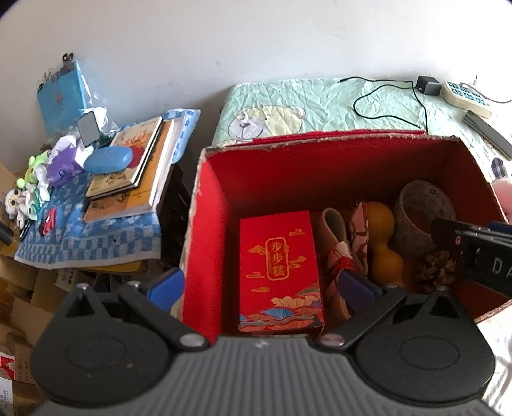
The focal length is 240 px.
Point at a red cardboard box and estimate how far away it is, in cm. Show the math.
Pixel: (280, 285)
Endpoints: (239, 277), (317, 269)
Apparent size = sqrt((317 - 239)**2 + (277 - 269)**2) = 78 px
True size ~ 8.0 cm
Depth = focal length * true size / apparent size = 240 * 8.0 / 78 = 24.6 cm
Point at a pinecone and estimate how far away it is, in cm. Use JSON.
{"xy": [438, 268], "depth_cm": 21.4}
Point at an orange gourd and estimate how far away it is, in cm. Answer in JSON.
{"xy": [386, 266], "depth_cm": 23.3}
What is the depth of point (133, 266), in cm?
33.9
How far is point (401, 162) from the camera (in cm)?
23.9
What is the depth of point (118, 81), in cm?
52.0
